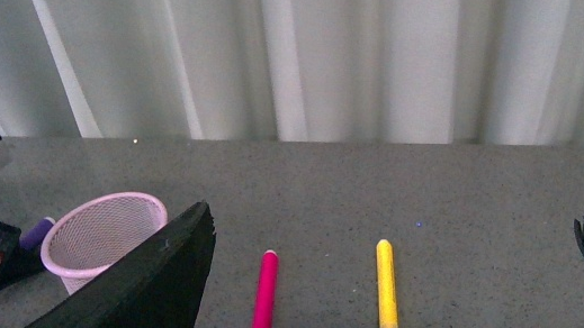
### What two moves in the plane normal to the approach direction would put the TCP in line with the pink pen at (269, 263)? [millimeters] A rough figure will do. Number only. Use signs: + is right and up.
[-93, -280]

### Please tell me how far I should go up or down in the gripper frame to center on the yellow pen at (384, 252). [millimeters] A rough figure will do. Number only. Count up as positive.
-273

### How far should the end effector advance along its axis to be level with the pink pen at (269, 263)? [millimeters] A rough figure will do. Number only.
237

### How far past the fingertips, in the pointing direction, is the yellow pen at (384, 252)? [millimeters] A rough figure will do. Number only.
246

